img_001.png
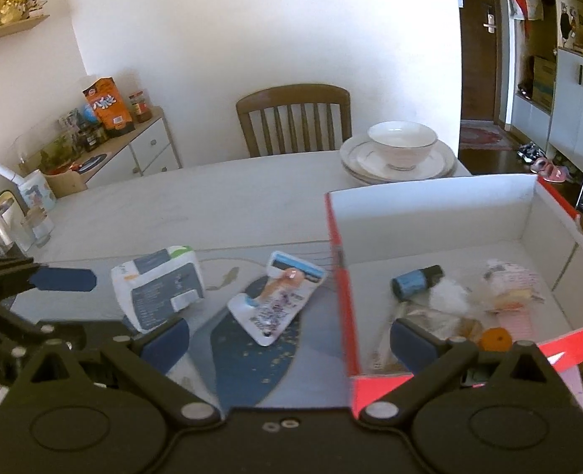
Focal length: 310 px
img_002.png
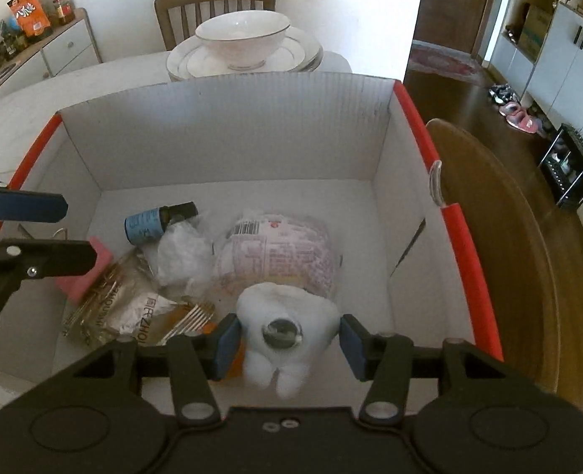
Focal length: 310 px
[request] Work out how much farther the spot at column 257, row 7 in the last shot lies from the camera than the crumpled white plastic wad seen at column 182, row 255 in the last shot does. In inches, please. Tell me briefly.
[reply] It's 24.4 inches farther away.
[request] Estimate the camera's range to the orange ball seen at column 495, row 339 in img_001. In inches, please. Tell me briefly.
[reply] Roughly 9.4 inches from the viewpoint.
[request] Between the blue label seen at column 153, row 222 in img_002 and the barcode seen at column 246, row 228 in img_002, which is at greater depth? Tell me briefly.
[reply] I'd go with the blue label.
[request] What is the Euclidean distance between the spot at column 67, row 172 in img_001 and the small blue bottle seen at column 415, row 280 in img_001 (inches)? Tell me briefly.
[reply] Roughly 38.3 inches.
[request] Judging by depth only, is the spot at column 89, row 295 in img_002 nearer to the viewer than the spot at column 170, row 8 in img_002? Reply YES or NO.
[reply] YES.
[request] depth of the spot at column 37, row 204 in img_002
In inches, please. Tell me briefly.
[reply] 5.6 inches.
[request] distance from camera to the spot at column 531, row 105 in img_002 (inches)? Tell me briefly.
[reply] Looks like 64.8 inches.
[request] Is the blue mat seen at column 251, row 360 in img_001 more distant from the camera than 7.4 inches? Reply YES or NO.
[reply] YES.
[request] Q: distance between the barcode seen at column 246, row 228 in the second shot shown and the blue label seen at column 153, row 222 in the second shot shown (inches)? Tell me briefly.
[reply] Looks like 3.5 inches.
